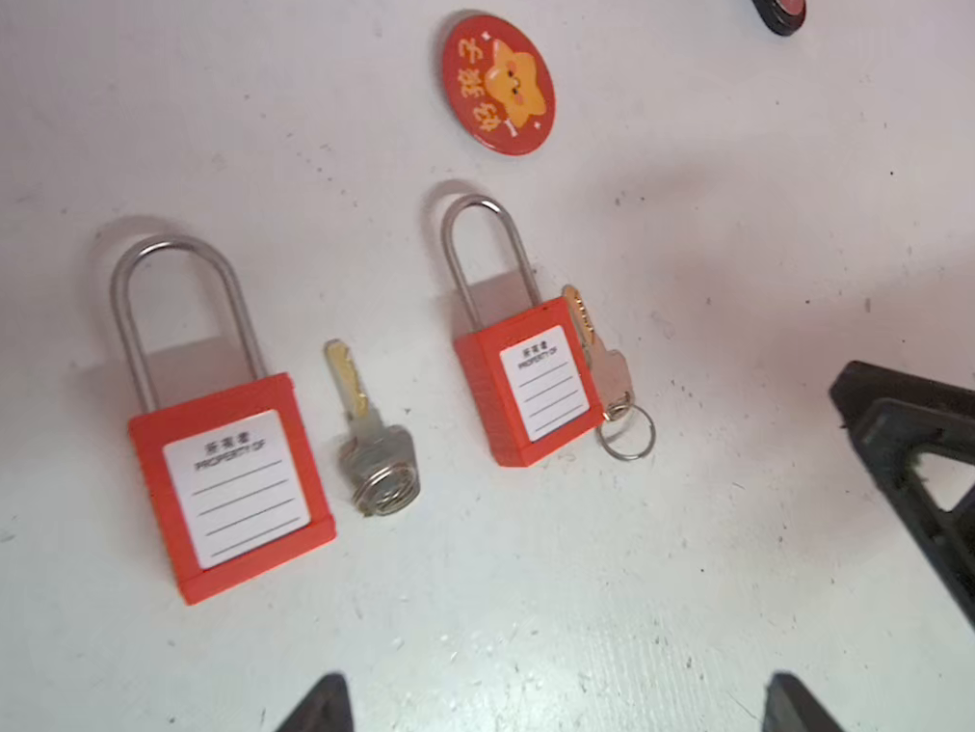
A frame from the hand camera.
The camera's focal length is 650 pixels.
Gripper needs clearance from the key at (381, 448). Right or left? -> right
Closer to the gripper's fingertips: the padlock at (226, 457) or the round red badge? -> padlock
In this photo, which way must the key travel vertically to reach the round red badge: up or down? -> up
